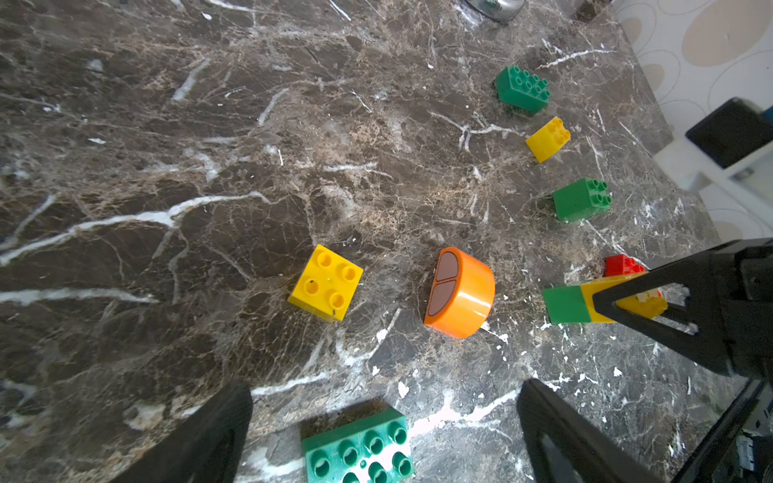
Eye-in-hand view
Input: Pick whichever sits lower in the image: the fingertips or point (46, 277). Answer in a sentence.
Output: In the image, the fingertips appear lower than point (46, 277).
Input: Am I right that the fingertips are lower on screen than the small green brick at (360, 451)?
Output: No.
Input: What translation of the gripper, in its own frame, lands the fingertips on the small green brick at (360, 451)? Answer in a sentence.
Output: Move the gripper 1.3 cm to the left, 8.6 cm down and 2.7 cm forward.
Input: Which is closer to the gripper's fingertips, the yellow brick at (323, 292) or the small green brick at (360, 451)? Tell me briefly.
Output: The yellow brick.
